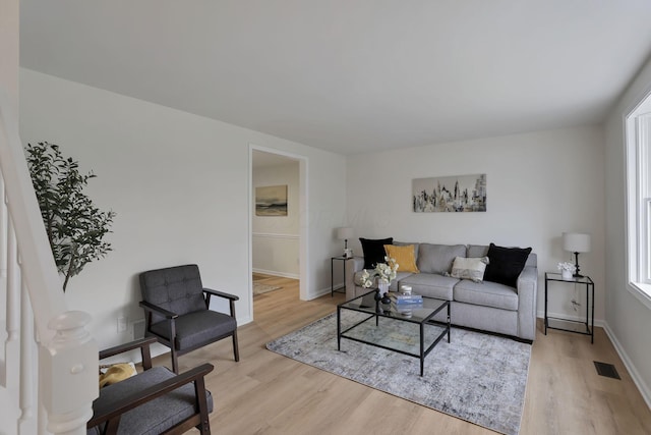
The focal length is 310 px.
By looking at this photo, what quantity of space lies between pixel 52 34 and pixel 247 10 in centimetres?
121

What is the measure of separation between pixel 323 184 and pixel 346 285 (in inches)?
66.2

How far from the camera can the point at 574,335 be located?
343 cm

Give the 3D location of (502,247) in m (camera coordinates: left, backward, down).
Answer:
(-2.31, -4.10, 0.38)

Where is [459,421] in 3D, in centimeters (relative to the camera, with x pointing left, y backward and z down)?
(-87, -204, 132)

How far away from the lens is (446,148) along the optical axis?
183 inches

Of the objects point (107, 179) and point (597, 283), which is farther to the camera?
point (597, 283)

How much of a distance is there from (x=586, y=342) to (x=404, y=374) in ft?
6.93

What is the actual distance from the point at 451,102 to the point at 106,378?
3.38 metres

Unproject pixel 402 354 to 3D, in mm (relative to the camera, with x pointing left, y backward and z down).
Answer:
(-668, -2738, 1185)

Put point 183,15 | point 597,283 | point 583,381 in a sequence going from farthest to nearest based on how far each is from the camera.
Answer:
point 597,283, point 583,381, point 183,15

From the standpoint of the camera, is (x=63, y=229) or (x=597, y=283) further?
(x=597, y=283)

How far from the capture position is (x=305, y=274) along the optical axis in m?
4.84

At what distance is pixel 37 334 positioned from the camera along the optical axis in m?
0.71

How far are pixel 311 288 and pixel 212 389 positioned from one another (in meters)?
2.59

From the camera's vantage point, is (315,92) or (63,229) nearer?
(63,229)

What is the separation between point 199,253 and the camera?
132 inches

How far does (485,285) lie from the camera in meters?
3.57

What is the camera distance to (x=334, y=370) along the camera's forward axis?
2.69 meters

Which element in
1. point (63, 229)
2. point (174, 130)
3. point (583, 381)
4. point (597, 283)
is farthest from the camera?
point (597, 283)

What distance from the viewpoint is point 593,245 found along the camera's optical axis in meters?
3.73

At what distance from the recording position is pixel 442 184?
468cm

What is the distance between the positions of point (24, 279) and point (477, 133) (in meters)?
4.52
